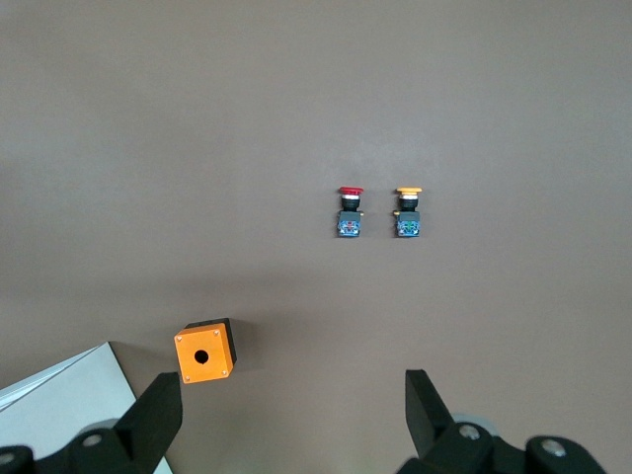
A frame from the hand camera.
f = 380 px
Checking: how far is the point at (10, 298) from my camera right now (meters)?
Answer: 0.64 m
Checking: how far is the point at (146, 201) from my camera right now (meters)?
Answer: 0.62 m
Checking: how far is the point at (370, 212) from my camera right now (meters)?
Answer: 0.62 m
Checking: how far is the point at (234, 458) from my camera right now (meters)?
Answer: 0.66 m
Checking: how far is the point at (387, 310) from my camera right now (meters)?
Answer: 0.64 m
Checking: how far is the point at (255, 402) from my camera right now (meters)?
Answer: 0.65 m
